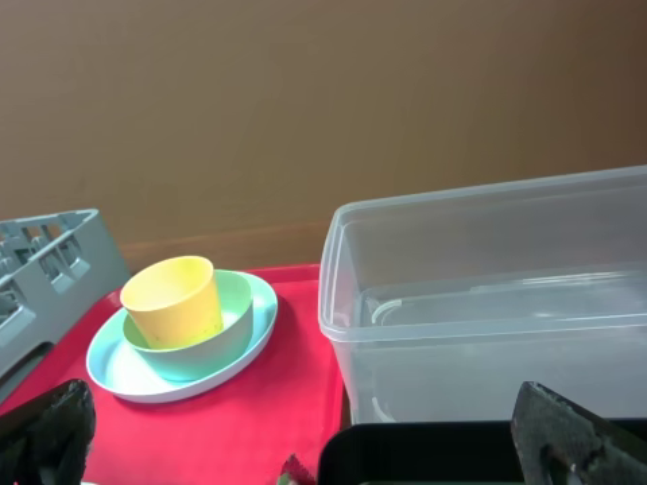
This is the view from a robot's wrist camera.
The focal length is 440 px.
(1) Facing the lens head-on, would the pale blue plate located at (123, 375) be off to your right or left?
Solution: right
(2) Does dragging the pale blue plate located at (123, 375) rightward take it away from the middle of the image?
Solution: no
